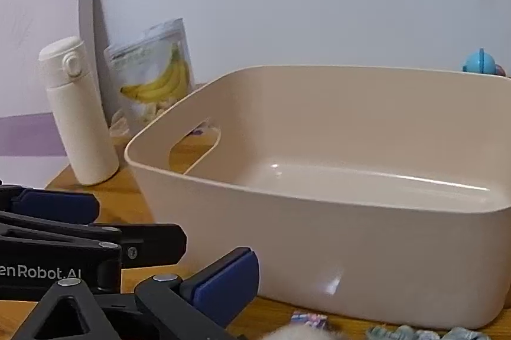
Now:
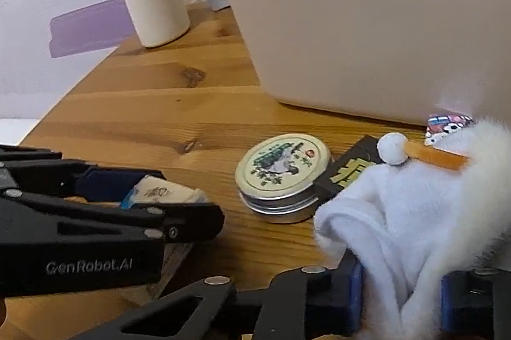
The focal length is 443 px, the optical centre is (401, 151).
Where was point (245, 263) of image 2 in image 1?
out of view
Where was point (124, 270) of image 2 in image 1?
moved
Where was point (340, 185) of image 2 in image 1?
out of view
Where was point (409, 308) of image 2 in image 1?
out of view
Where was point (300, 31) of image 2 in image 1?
[195, 232]
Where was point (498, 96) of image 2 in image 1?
[345, 294]
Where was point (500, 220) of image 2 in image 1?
out of view
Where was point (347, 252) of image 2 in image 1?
out of view
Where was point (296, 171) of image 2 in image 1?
out of view
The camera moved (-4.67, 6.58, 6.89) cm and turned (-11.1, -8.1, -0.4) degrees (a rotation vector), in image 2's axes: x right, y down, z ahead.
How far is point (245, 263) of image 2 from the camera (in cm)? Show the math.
Same point in image 1: out of view, so can't triangulate
Estimated depth ≈ 20.5 cm
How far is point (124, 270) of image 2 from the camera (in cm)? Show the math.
Same point in image 1: it moved, so can't triangulate
Estimated depth ≈ 12.6 cm
